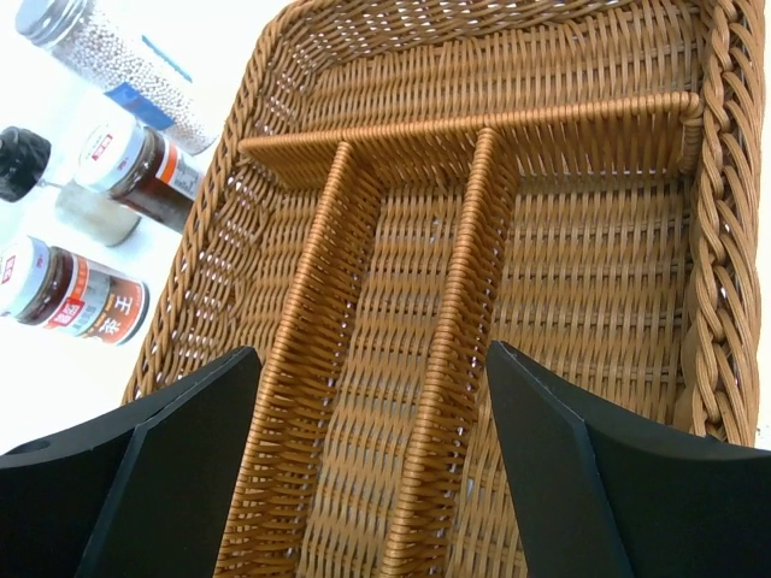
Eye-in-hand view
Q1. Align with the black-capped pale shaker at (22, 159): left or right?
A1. left

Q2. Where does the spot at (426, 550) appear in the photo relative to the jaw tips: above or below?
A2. below

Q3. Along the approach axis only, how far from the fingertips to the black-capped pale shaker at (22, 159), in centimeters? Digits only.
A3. 23.6

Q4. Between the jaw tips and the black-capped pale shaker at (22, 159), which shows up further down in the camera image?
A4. the jaw tips

